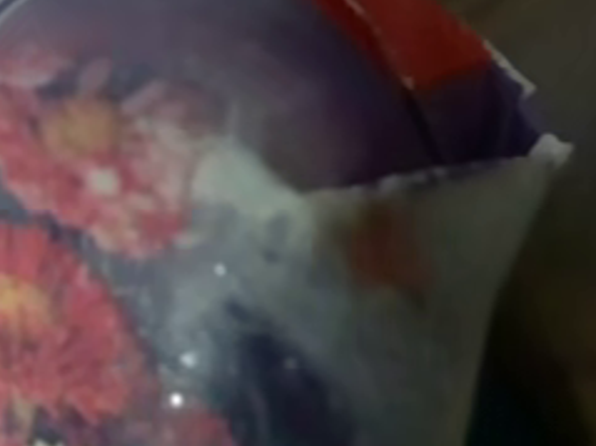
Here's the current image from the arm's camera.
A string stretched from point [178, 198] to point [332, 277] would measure 1.3 cm.
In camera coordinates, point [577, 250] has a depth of 18.8 cm.
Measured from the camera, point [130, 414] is 6.0 cm away.
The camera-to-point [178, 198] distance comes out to 6.0 cm.
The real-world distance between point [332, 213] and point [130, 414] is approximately 2.1 cm.
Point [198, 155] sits 6.0 cm from the camera.
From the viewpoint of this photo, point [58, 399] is 6.1 cm away.
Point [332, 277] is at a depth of 6.2 cm.
